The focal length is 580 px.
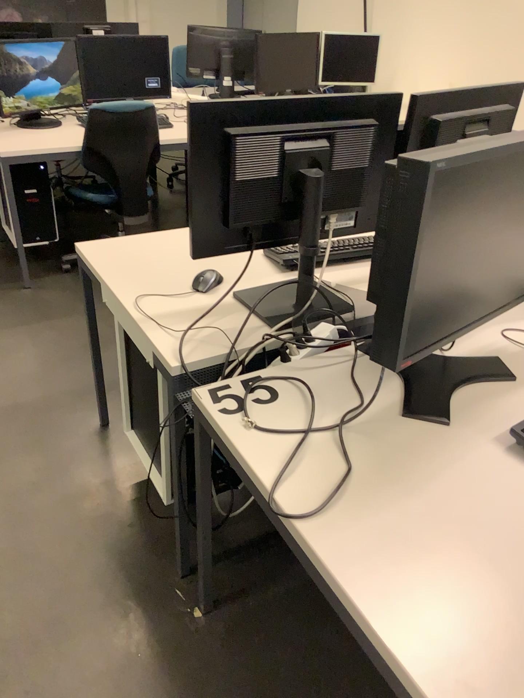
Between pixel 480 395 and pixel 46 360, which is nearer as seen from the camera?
pixel 480 395

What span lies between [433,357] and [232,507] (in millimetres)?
694

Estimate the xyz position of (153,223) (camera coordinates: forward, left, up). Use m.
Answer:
(3.29, 0.61, 0.67)

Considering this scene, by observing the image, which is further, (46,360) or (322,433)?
(46,360)

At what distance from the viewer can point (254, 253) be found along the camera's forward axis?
6.11 feet

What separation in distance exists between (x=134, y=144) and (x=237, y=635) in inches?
93.9

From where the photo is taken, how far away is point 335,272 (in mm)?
1761

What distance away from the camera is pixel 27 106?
3.27 metres

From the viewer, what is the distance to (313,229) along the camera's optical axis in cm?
141

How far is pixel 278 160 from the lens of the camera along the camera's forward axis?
1383 mm

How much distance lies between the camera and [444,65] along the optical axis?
405 centimetres

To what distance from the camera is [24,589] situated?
5.27 ft

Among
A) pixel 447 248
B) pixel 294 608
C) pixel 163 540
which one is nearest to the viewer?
pixel 447 248

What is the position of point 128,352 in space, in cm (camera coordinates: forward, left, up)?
(171, 39, -3)

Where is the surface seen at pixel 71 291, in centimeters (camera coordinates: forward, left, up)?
(320, 105, 27)

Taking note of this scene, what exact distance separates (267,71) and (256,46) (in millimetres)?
179

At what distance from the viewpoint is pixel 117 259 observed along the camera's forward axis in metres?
1.76

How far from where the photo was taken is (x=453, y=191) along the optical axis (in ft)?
3.14

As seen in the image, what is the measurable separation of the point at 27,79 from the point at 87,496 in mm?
2445

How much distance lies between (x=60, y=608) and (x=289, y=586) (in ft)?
2.06

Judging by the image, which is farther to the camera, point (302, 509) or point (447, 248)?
point (447, 248)

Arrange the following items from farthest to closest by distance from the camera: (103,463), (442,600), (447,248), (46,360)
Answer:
(46,360) → (103,463) → (447,248) → (442,600)

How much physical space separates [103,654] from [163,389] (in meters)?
0.68
